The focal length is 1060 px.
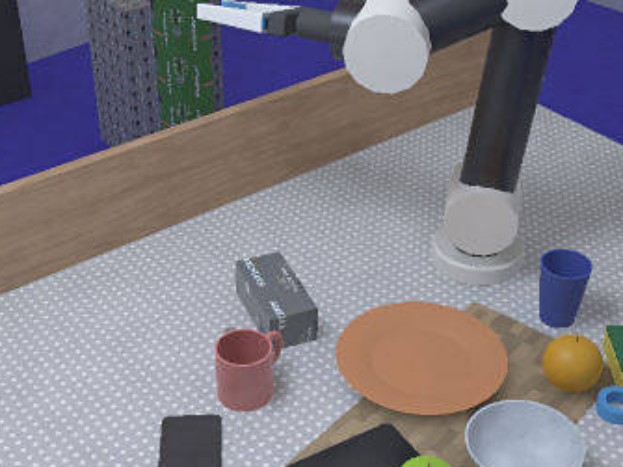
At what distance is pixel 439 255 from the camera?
1579 millimetres

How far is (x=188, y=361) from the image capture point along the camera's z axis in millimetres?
1425

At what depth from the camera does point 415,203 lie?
5.762ft

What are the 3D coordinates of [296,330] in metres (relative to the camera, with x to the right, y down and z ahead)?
(-0.020, 0.132, 1.440)

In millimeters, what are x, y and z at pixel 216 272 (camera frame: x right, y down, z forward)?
(-143, 59, 1593)

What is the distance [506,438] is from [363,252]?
0.442 meters

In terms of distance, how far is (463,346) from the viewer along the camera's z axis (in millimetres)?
1445

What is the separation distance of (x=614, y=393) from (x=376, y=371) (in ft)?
1.011

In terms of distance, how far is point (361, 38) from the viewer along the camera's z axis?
1.316m

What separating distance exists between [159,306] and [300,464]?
14.86 inches

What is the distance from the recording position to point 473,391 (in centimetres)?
136.1

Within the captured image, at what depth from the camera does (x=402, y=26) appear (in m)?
1.297

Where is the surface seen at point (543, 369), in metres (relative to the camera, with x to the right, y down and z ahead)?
(0.303, 0.177, 1.374)

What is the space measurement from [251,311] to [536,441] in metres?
0.437

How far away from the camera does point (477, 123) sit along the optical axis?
1472mm

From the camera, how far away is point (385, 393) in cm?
135.8
